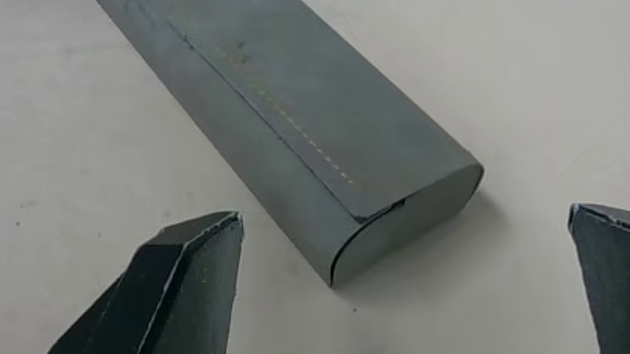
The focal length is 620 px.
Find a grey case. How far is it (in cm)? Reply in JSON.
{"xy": [356, 173], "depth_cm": 15.6}
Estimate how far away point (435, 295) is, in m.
0.170
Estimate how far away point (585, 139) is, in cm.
22.0
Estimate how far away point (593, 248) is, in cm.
9.7
